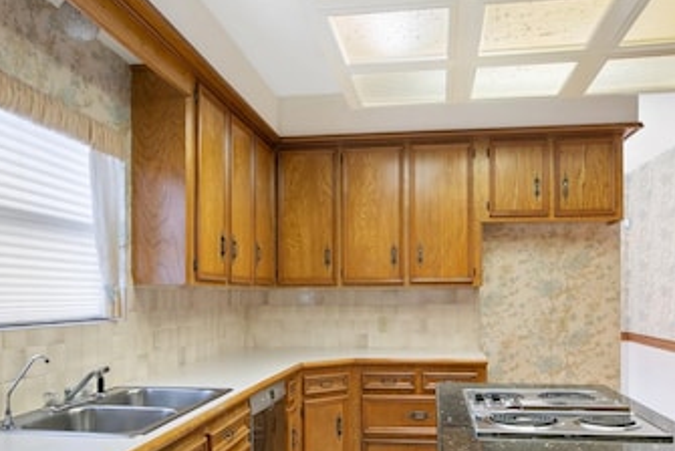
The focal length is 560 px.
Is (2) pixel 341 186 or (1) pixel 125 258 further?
(2) pixel 341 186

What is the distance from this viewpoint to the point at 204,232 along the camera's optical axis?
297 centimetres

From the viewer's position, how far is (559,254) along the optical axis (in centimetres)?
420

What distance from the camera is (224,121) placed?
3.39 metres

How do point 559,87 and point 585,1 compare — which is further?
point 559,87

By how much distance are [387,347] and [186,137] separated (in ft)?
7.42

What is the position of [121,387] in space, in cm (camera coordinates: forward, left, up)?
(250, 98, -75)

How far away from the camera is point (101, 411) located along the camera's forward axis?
2170 mm

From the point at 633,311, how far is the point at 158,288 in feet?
18.3

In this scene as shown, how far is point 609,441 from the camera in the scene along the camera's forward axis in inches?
60.4

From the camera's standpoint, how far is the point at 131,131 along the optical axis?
113 inches

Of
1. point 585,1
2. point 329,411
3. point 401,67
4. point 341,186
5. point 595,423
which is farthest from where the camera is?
point 341,186

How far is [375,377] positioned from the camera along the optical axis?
369 centimetres

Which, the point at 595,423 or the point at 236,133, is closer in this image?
the point at 595,423

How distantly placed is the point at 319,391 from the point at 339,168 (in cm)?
166

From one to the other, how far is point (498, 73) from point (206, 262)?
5.69 ft

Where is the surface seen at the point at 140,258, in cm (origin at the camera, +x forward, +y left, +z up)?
(279, 97, -18)

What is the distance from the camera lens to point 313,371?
350 cm

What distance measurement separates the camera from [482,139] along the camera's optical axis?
4.09 metres

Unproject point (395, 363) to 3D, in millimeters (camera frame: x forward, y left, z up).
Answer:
(3679, -400, -945)

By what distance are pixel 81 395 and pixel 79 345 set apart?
8.7 inches

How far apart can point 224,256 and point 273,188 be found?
113 cm

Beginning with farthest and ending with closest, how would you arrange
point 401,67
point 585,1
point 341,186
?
point 341,186, point 401,67, point 585,1
